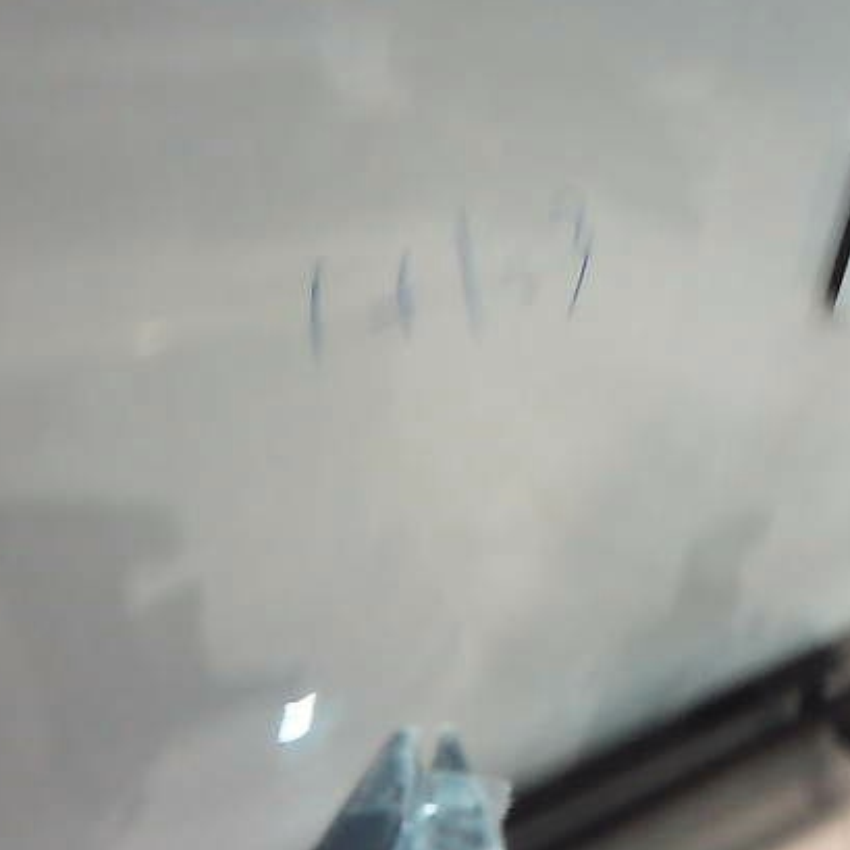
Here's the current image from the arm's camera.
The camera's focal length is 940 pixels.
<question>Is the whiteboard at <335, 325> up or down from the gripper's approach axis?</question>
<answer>down</answer>
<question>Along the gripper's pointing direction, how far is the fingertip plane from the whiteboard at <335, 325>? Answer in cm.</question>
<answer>31.0 centimetres</answer>
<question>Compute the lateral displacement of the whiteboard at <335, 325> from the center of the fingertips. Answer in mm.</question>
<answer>left by 73 millimetres</answer>
